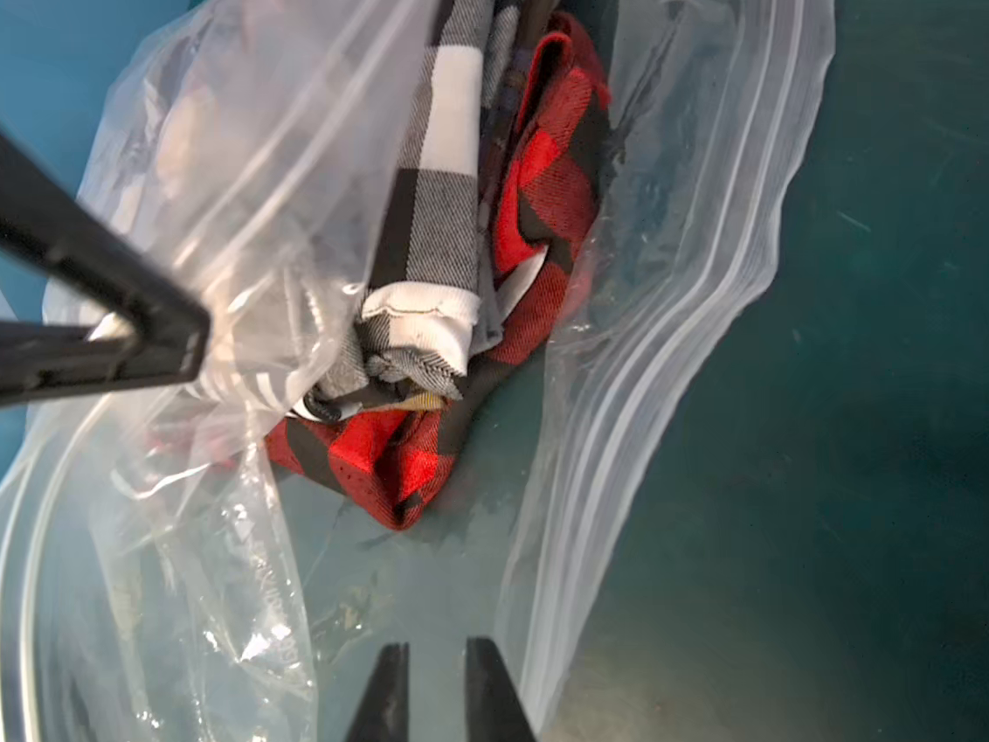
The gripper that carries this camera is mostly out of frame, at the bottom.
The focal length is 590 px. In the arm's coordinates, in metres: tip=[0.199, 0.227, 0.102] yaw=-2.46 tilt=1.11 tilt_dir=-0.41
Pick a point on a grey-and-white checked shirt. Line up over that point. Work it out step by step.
Grey-and-white checked shirt: pixel (439, 158)
Spot straight below the gripper: (660, 685)
Offset right in the image ~ -0.019 m
Offset up in the image ~ 0.137 m
Image right, in the arm's axes = (cos(yaw), sin(yaw)) = (cos(-2.46), sin(-2.46)) = (-0.777, -0.630)
Image up, in the arm's axes = (-sin(yaw), cos(yaw)) = (0.630, -0.777)
Move = offset right * image right + offset up * image up = -0.019 * (-0.777, -0.630) + 0.137 * (0.630, -0.777) = (0.101, -0.094) m
Target = tip + move = (0.199, 0.227) + (0.101, -0.094) = (0.300, 0.133) m
Distance to move = sqrt(0.101**2 + (-0.094)**2) = 0.138 m
Lined up before moving (within 0.02 m)? 0.138 >= 0.02, so no
